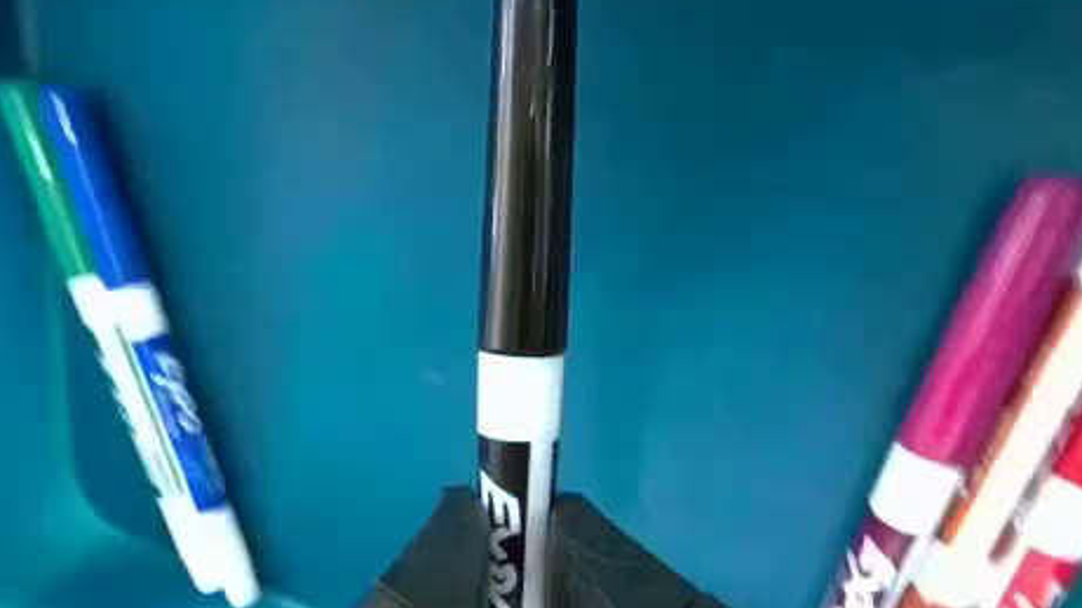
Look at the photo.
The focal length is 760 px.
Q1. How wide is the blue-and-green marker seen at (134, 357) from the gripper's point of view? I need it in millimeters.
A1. Maybe 19 mm.

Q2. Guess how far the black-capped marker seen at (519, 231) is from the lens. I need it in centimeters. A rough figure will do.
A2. Maybe 9 cm.

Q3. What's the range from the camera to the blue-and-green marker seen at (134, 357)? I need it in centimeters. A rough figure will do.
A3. The depth is 18 cm.

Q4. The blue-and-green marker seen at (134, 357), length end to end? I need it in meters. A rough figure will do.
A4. Approximately 0.13 m.

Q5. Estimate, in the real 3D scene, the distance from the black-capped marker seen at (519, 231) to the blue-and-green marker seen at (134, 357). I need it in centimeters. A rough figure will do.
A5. I get 12 cm.

